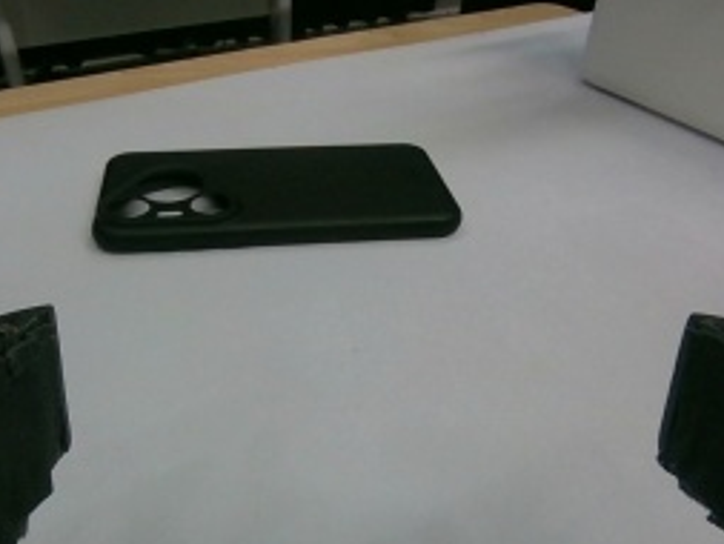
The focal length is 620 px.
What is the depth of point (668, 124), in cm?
39.1
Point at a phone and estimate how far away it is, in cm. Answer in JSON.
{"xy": [273, 193], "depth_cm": 28.9}
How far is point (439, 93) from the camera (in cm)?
41.6
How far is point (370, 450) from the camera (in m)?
0.194
